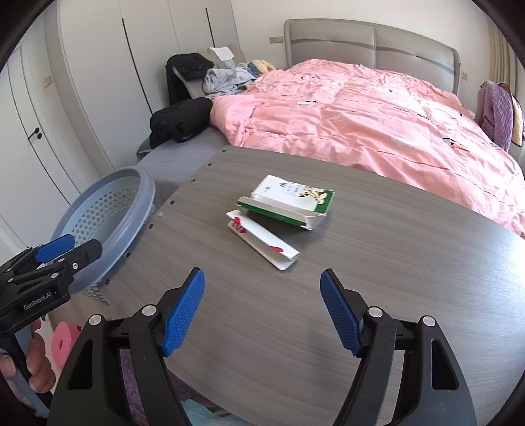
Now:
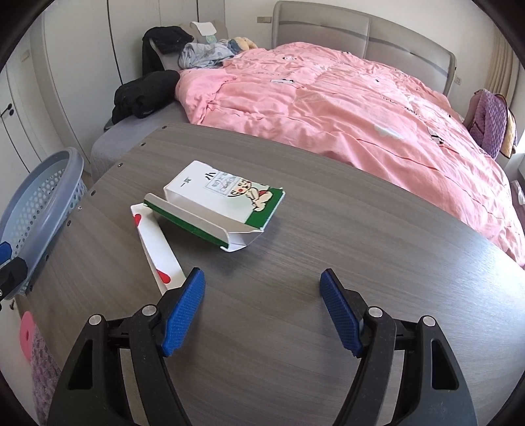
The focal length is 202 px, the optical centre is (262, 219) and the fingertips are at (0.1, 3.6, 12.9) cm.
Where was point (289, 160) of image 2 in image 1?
[330, 172]
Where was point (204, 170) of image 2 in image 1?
[277, 181]
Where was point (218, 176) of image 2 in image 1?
[289, 184]
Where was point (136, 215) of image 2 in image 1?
[234, 217]
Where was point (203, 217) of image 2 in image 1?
[288, 209]
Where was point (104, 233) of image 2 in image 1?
[197, 231]
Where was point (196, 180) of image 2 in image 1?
[274, 187]
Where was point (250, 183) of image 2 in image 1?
[311, 188]
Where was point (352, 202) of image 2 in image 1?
[379, 199]
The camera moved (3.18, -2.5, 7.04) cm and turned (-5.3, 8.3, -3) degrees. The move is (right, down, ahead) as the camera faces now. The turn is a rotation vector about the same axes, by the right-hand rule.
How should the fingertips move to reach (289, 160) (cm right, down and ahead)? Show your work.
Match in image 1: (330, 172)
Lens distortion: too large to triangulate
Estimated depth ≈ 18.9 cm
Right of the camera ≈ 2.6 cm
Down from the camera ≈ -5.7 cm
From the fingertips = (right, down, depth) - fingertips = (2.6, -5.7, 18.9) - (0.1, 3.6, 12.9) = (2.5, -9.3, 6.0) cm
Between the fingers? no
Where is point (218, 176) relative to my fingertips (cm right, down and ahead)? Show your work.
Match in image 1: (289, 184)
Lens distortion: small
With the camera's turn undone = (289, 184) rotated by (5.3, -8.3, 3) degrees = (262, 166)
Disparity in x = 262 - 218 = 44 px
Pixels from centre = 262 - 262 = 0 px
Depth = (focal length * move right - pixels from centre * move ahead) / disparity = (202 * 3.18 - 0 * 7.04) / 44 = (642.36 - 0) / 44 = 642.36 / 44 = 14.6 cm
Right of the camera ≈ -3.3 cm
Down from the camera ≈ -3.2 cm
From the fingertips = (right, down, depth) - fingertips = (-3.3, -3.2, 14.6) - (0.1, 3.6, 12.9) = (-3.4, -6.8, 1.7) cm
Between the fingers? no
